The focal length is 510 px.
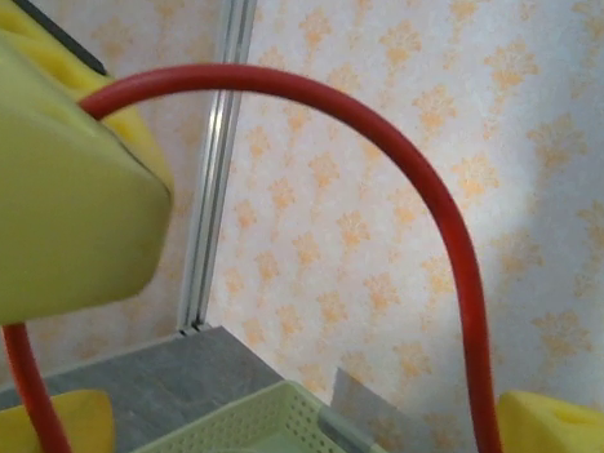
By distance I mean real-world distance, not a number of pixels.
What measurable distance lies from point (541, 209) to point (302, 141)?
13.61 inches

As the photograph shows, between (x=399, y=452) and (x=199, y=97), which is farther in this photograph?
(x=199, y=97)

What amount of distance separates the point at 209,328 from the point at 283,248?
0.752 ft

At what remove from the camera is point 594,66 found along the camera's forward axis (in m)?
0.47

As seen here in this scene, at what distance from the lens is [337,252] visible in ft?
2.34

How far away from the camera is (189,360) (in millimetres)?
806

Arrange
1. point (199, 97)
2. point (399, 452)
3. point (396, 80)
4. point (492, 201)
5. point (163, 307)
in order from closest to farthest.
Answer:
point (492, 201) → point (396, 80) → point (399, 452) → point (199, 97) → point (163, 307)

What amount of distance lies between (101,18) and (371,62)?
0.35m

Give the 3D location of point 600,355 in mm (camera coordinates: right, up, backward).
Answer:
(294, -127, -491)

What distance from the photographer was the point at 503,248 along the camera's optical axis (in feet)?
1.80

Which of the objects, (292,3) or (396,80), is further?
(292,3)

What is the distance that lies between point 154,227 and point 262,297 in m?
0.78

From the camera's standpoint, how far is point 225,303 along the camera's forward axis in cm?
90.5

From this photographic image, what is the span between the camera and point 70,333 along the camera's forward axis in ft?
2.62

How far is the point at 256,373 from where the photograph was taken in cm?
80.8

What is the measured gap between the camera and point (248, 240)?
84.4cm

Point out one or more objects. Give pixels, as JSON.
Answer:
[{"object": "red cable", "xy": [453, 243]}]

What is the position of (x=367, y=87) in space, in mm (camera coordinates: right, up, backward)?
(84, 179, -647)
